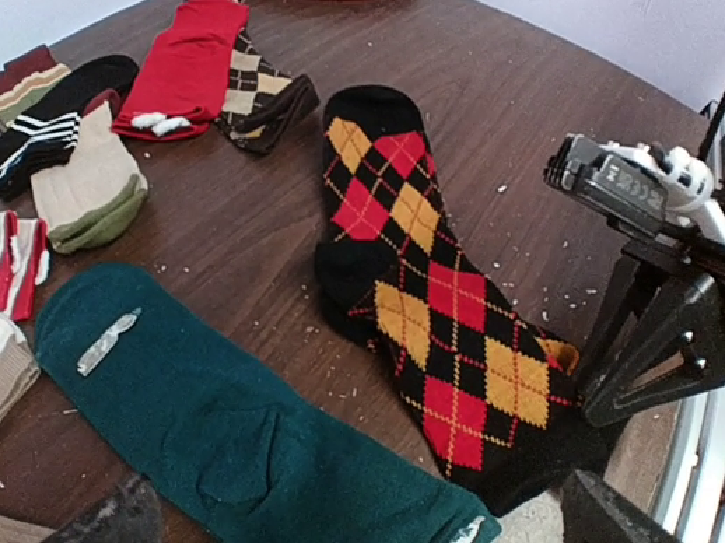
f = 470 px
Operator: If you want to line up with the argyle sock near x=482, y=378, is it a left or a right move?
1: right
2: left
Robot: 1
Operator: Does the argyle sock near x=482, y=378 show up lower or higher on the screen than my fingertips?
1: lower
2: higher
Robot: 2
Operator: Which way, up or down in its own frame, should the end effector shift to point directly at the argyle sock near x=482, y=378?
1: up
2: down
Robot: 2
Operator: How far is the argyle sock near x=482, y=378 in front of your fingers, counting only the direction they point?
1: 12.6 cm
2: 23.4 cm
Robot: 1
